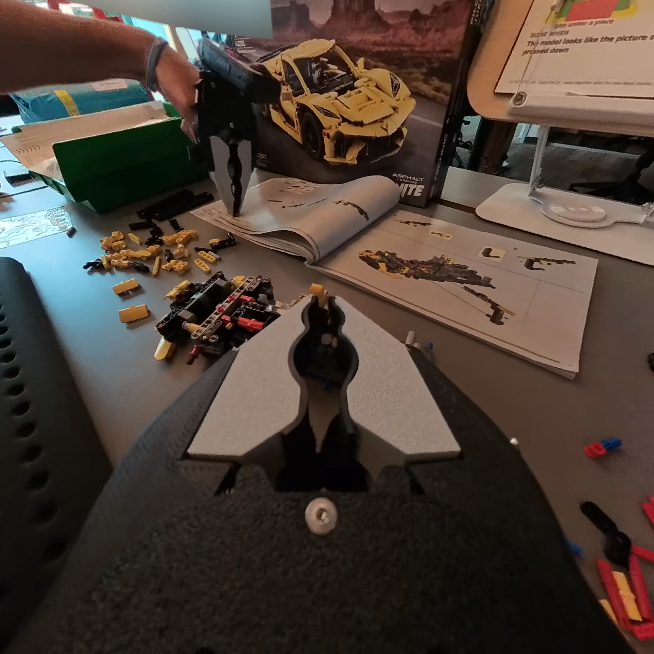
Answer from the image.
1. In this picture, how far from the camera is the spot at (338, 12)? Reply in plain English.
Looks like 346 millimetres.
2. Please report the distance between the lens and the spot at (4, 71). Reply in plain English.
Approximately 286 millimetres.
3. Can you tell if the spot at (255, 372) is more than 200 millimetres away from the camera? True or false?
false
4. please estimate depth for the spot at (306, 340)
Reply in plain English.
It's about 106 millimetres away.
